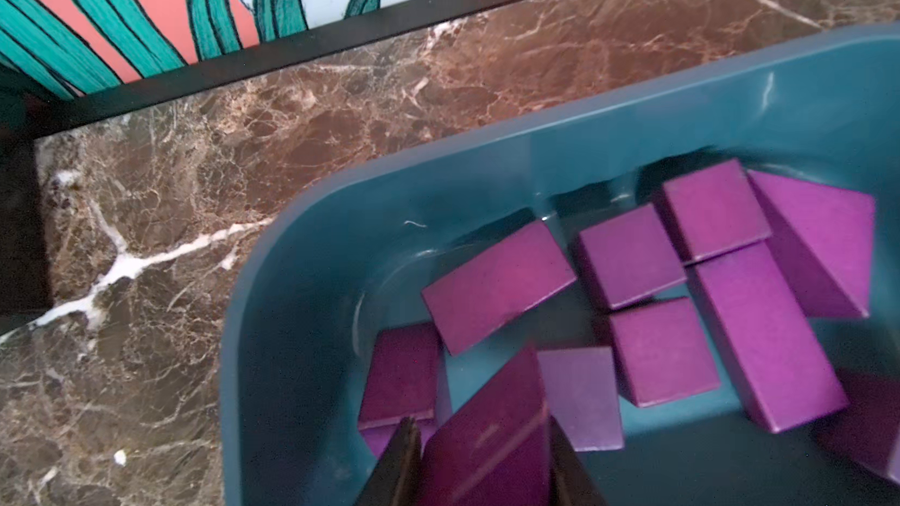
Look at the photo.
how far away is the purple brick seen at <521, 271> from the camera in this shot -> 0.149 m
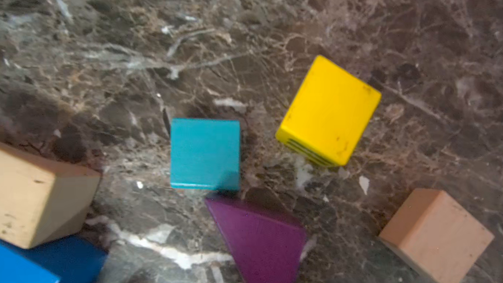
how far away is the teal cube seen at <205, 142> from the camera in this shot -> 0.107 m
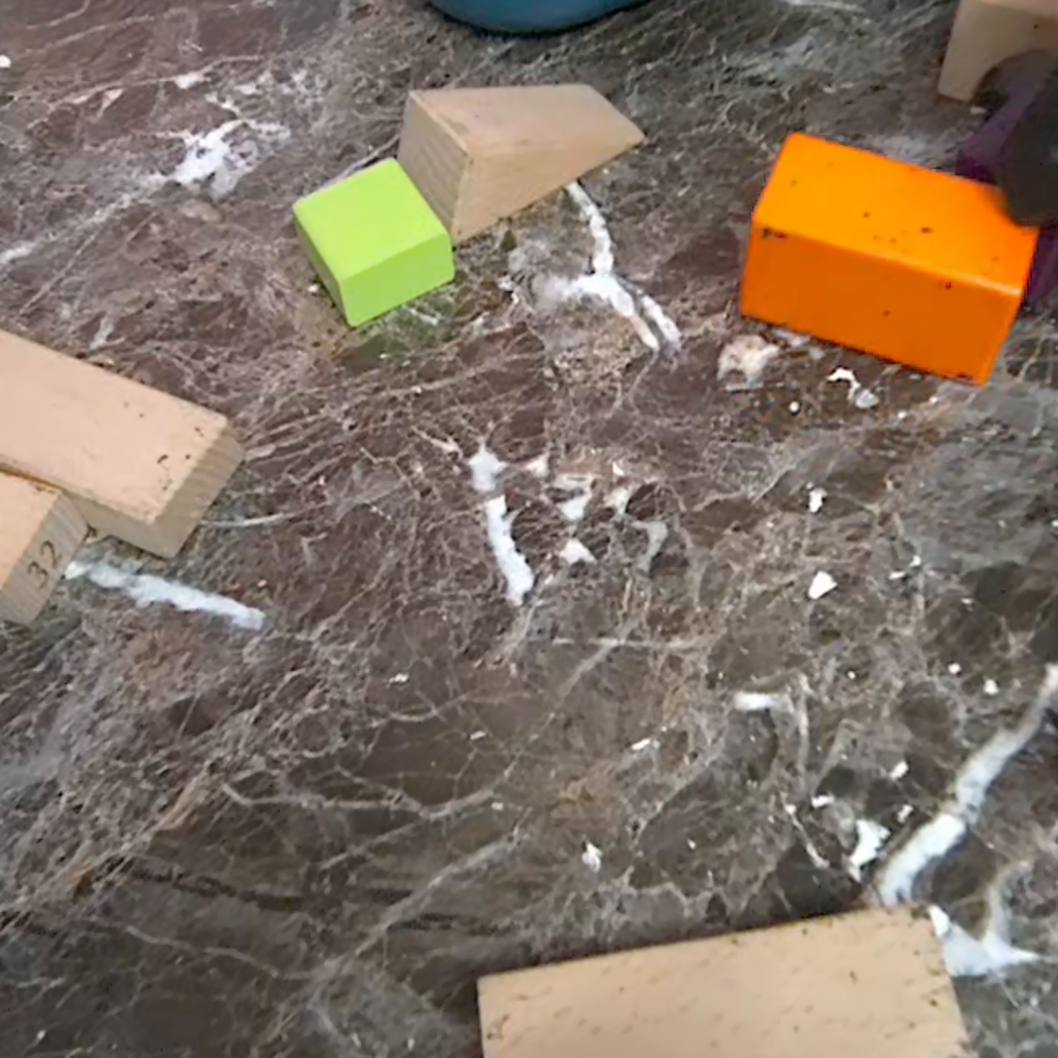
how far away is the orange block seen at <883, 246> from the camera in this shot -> 0.235 m
